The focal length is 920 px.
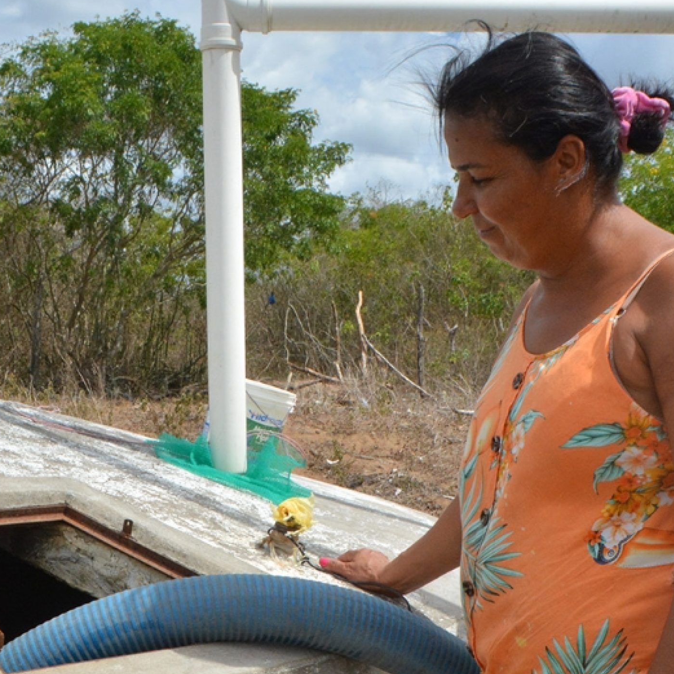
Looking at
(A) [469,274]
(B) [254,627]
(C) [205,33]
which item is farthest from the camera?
(A) [469,274]

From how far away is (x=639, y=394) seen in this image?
1263mm

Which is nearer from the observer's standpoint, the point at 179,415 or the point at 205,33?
the point at 205,33

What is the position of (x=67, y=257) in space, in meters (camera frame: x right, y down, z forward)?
(-3.25, -0.96, 11.15)

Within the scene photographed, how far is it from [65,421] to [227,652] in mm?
3181

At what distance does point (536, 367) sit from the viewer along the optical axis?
4.70 ft

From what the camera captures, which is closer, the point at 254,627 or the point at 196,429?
the point at 254,627

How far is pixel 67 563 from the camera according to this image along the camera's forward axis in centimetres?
272

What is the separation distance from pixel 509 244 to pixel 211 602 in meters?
0.94

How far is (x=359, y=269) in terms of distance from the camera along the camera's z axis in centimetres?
1425

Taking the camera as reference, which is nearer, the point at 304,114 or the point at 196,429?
the point at 196,429

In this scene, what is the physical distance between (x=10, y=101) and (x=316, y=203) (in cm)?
375

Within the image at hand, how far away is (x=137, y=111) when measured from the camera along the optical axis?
10.3 metres

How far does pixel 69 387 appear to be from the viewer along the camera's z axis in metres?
10.7

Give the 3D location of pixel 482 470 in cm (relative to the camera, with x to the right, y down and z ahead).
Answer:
(24, 22, 152)

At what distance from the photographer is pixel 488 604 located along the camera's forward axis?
146 cm

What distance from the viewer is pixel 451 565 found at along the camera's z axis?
6.38 feet

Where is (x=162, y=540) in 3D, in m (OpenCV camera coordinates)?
(-0.46, 0.54, 2.43)

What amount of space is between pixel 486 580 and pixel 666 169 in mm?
10837

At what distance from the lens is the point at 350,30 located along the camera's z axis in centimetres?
359

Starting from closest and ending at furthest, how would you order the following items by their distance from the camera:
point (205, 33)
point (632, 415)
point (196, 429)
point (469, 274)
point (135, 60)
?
point (632, 415) → point (205, 33) → point (196, 429) → point (135, 60) → point (469, 274)

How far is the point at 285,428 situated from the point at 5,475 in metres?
4.63

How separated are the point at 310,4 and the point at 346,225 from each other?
42.4 ft
